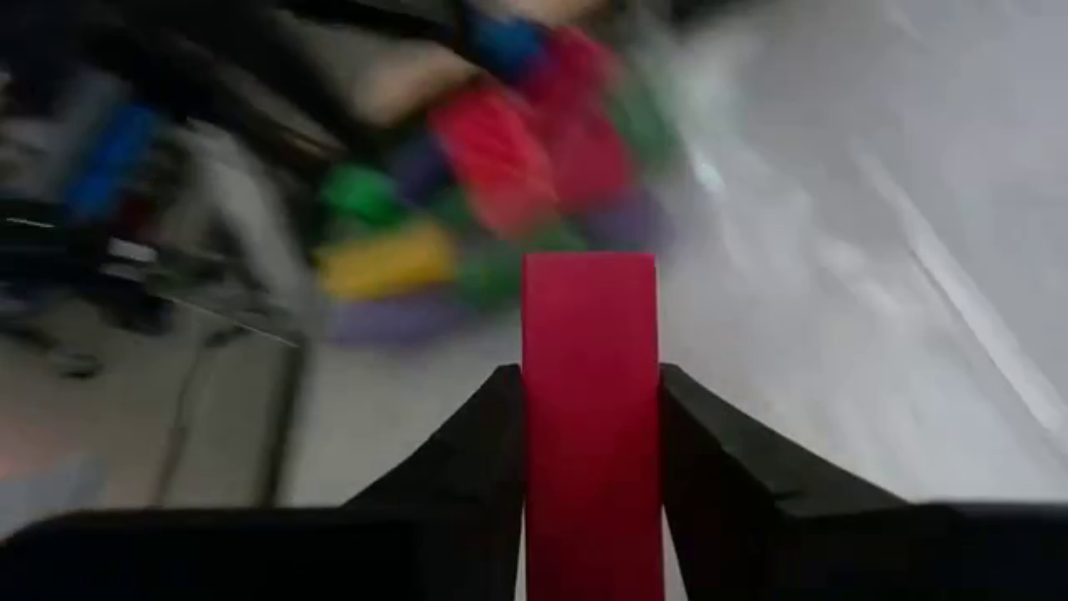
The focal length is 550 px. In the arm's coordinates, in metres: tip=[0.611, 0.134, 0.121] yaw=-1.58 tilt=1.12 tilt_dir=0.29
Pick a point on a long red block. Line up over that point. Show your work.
Long red block: pixel (593, 419)
Where the gripper would land: (586, 391)
Offset right in the picture ≈ 0.005 m
Offset up in the picture ≈ -0.011 m
Picture right, in the arm's axes = (cos(yaw), sin(yaw)) = (cos(-1.58), sin(-1.58)) = (-0.009, -1.000)
Picture up, in the arm's axes = (-sin(yaw), cos(yaw)) = (1.000, -0.009)
Move = offset right × picture right + offset up × picture up = 0.005 × (-0.009, -1.000) + (-0.011) × (1.000, -0.009) = (-0.011, -0.005) m
Target = tip + move = (0.611, 0.134) + (-0.011, -0.005) = (0.600, 0.129) m
Length of the move = √((-0.011)² + (-0.005)²) = 0.012 m
Lined up before the move (within 0.02 m)? 0.012 < 0.02, so yes
